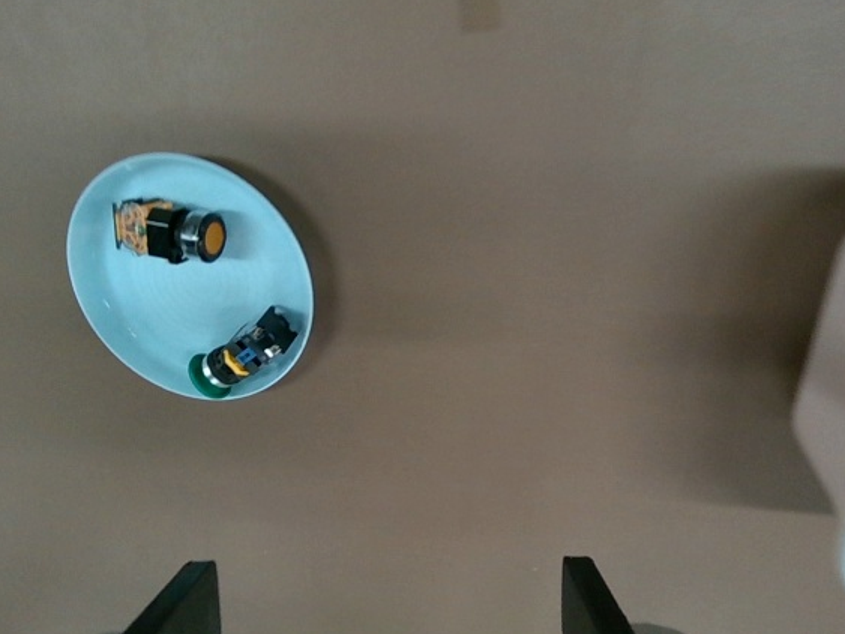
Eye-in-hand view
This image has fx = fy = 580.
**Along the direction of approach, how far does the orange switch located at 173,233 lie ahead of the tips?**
9.2in

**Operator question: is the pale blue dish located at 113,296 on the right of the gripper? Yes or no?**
no

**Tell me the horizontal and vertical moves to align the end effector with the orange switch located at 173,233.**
left by 6.4in / up by 4.7in

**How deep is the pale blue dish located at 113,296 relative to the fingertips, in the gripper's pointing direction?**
11.3in

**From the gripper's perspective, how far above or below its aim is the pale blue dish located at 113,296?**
up by 3.1in

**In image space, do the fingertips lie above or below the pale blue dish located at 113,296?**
below

